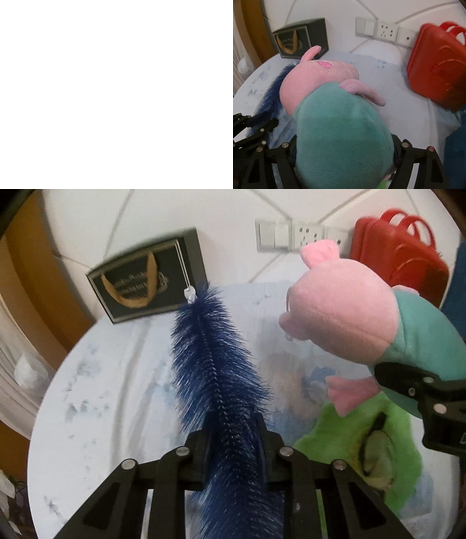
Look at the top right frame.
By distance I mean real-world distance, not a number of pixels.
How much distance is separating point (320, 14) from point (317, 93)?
43.2 cm

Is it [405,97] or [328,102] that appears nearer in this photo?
[328,102]

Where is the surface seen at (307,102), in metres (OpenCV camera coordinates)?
(-0.040, 0.008, 0.088)

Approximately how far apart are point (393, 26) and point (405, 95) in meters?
0.254

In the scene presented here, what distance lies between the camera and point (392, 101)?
27.2 cm

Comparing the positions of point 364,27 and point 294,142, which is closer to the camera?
point 294,142

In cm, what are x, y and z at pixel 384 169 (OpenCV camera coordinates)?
(3.1, 6.2, 6.1)

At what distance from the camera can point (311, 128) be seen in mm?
72

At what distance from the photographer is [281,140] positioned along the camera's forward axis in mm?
197

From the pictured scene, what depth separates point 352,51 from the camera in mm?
432

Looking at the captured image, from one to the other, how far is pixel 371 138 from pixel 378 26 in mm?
378

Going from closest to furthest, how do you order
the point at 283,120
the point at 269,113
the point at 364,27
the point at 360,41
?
1. the point at 269,113
2. the point at 283,120
3. the point at 364,27
4. the point at 360,41

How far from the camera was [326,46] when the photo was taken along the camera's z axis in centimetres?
42.8

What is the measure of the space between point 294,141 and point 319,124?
0.118 feet

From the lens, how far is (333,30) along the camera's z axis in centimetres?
37.3

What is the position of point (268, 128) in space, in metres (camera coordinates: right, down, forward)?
(-0.128, 0.053, 0.111)

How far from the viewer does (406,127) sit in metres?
0.222

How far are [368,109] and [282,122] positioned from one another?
0.859 ft

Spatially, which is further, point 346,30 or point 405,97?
point 346,30

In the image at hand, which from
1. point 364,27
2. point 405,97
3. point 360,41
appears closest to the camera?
point 405,97

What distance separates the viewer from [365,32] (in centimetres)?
33.3

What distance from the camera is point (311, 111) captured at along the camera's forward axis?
81 millimetres

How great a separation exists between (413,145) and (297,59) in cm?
56.8
